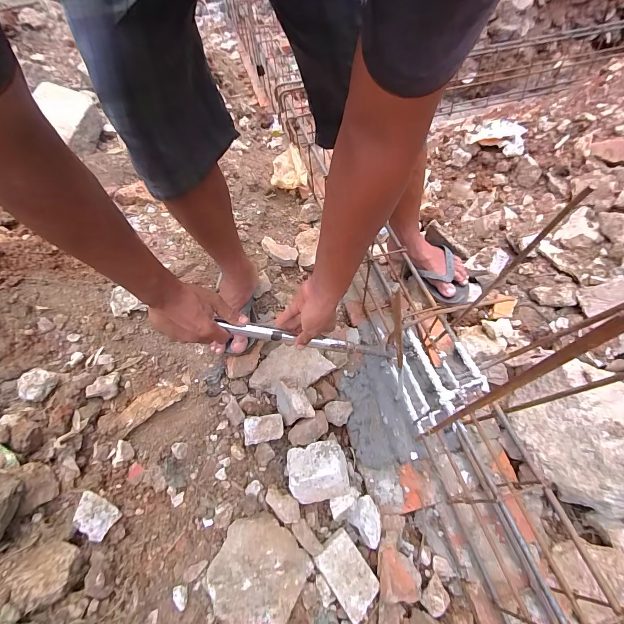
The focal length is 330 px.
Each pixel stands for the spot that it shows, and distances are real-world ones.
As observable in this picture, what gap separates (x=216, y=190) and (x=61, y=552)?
577 mm

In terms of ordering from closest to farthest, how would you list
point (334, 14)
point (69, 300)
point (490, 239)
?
point (334, 14) < point (69, 300) < point (490, 239)

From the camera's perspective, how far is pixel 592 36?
1.33 meters

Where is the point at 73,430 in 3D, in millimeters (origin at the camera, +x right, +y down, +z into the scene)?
(-392, 195, 536)

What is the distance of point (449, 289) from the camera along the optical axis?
0.77m

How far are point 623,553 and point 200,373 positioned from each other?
789 mm

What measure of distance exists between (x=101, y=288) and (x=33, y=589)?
0.49 metres

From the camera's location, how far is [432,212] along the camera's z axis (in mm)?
885

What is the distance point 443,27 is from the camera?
0.21 meters

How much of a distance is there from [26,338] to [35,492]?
0.27 m

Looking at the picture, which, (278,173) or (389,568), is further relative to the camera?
(278,173)

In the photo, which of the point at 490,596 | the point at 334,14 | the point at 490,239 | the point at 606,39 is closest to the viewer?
the point at 334,14

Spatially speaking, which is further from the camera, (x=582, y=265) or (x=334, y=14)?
(x=582, y=265)

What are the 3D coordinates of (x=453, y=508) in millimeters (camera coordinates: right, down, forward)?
(259, 359, 595)

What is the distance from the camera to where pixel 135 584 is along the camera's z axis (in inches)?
19.06

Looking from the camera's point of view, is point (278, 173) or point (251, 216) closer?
point (251, 216)

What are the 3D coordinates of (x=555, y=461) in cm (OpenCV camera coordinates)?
(42.0, 25.7, 56.1)

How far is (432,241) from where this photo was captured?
82.4 centimetres

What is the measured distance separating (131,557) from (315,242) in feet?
2.54

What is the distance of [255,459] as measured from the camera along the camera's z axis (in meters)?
0.63

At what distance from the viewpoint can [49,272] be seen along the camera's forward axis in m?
0.65

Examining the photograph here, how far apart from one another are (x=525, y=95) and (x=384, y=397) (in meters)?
1.37

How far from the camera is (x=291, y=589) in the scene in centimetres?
51.8
